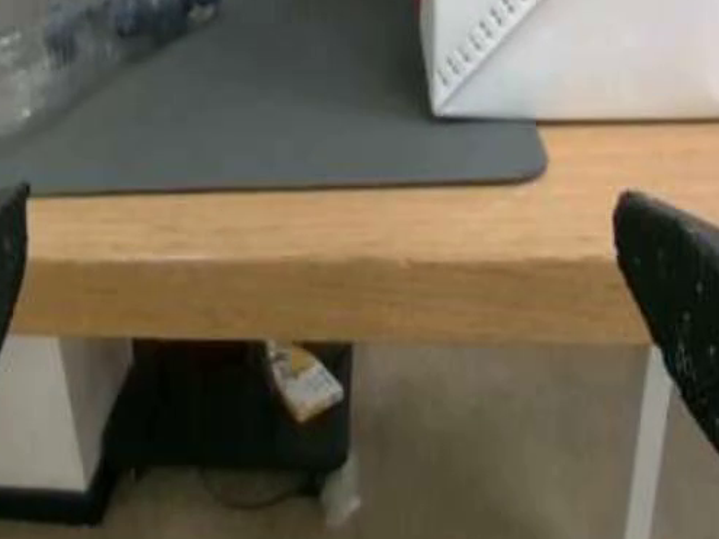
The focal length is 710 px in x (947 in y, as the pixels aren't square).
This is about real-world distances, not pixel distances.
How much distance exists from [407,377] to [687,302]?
4.364 feet

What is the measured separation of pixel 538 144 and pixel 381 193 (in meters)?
0.060

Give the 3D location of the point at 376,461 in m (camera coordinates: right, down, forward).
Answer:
(0.024, 0.248, 1.262)

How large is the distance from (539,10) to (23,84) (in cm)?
21.2

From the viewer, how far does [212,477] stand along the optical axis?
1232 mm

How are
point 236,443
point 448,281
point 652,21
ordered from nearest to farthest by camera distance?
point 448,281
point 652,21
point 236,443

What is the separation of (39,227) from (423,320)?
0.128 metres

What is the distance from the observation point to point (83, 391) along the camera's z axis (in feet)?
3.719

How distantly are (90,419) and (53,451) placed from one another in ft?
0.234

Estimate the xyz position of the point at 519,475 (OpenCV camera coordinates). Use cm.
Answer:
(25.9, 25.6, 125.1)

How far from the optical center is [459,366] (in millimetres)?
1452

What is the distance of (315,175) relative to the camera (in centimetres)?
24.4

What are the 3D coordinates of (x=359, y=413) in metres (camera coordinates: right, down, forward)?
(-0.007, 0.201, 1.352)

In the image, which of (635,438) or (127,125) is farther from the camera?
(635,438)

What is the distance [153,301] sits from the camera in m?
0.214

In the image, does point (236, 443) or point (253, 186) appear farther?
point (236, 443)

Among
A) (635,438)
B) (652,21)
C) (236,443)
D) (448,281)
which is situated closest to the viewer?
(448,281)

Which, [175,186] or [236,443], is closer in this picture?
[175,186]

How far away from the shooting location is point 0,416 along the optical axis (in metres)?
1.103

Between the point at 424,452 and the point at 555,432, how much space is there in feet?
0.778

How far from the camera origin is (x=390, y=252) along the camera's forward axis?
20.9 centimetres

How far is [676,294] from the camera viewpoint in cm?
11.2

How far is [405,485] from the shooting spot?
122.7 cm
